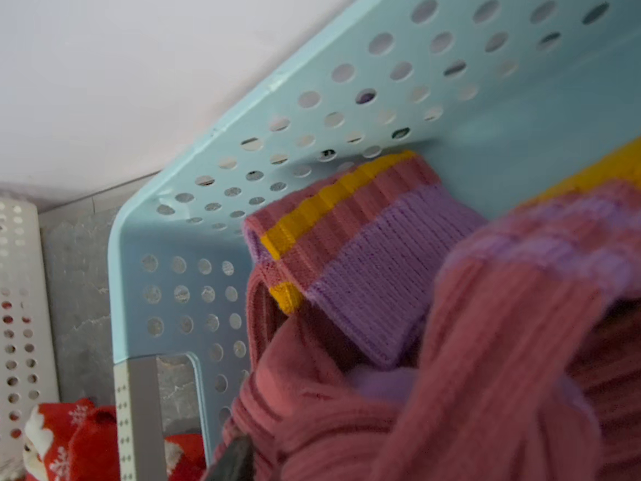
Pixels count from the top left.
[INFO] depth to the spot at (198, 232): 7.8 in
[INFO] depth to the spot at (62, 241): 16.2 in
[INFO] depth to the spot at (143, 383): 6.4 in
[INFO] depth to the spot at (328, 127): 5.9 in
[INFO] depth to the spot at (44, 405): 11.7 in
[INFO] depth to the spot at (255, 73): 6.9 in
